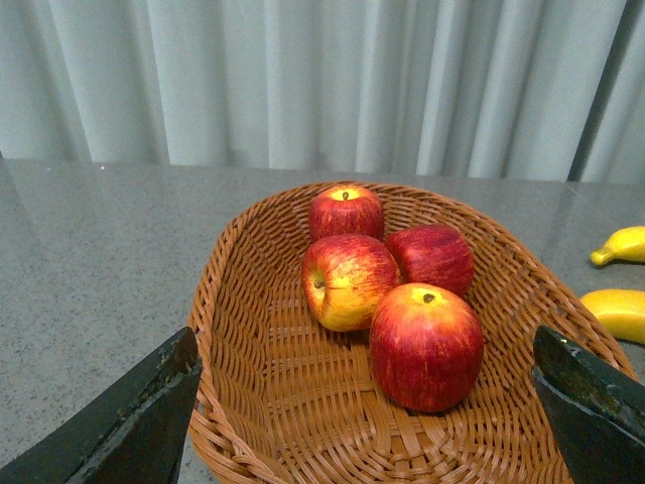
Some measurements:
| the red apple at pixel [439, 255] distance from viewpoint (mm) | 288 |
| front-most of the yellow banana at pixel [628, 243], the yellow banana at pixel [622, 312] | yellow banana at pixel [622, 312] |
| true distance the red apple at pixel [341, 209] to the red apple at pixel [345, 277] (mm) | 97 |
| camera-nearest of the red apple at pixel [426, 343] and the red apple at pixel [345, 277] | red apple at pixel [426, 343] |
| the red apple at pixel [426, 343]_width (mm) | 64 |
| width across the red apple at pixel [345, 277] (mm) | 73 |
